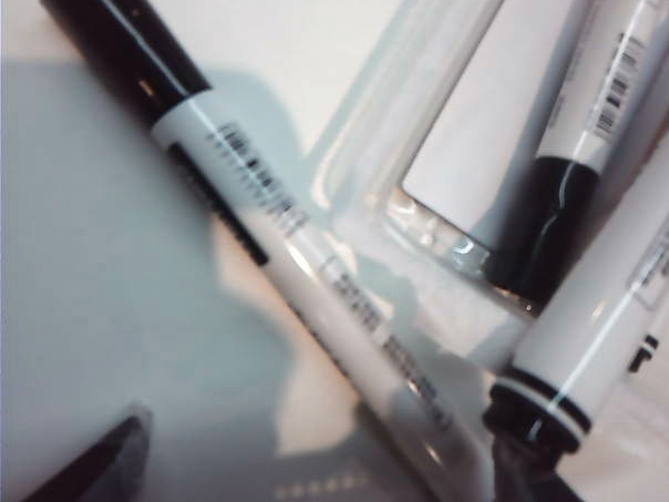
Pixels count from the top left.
**Question:** How far must the fingertips go to be at the marker at (100, 8)? Give it in centimetres.
**Answer:** 8.5 cm

